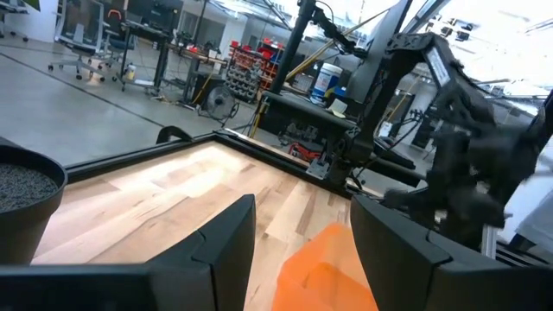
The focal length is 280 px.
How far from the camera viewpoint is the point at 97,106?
331.2 centimetres

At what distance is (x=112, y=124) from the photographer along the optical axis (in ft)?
9.726

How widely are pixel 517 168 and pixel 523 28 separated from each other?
4.743m

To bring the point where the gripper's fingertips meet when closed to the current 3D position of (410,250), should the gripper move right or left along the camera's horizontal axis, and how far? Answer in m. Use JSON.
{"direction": "right", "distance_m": 0.021}

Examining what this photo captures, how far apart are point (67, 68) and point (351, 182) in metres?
5.161

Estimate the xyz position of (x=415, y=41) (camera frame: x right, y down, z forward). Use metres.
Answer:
(0.284, -0.245, 0.578)

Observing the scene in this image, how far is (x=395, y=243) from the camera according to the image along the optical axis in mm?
73

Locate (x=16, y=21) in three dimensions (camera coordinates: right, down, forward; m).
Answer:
(-4.402, -2.313, 4.669)

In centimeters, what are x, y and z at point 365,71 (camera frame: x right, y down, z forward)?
(35.4, -35.9, 114.5)

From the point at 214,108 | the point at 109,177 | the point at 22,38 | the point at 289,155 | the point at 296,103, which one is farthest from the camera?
the point at 22,38

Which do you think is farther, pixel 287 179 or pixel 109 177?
pixel 287 179

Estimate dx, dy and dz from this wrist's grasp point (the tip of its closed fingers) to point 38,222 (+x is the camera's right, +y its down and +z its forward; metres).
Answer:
(-0.211, 0.034, 0.121)

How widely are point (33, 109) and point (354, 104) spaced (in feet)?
10.258

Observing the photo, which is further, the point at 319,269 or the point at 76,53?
the point at 76,53

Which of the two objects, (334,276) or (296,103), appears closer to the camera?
(334,276)

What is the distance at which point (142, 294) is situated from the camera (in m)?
0.036

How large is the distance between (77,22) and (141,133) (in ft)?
10.489

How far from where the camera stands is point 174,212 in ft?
1.452

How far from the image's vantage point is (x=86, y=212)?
1.254ft

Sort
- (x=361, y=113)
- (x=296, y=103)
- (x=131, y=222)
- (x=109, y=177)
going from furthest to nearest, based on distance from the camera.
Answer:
(x=296, y=103)
(x=361, y=113)
(x=109, y=177)
(x=131, y=222)

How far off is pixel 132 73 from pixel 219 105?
5.087 feet

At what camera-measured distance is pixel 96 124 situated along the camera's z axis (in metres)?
2.830

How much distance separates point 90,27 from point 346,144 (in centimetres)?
548.1

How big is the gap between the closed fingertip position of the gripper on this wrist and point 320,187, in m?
0.689

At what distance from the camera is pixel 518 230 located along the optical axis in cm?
145.2

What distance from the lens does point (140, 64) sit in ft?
15.466

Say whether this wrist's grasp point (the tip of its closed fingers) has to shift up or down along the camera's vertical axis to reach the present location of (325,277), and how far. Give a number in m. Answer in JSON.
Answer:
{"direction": "down", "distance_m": 0.155}
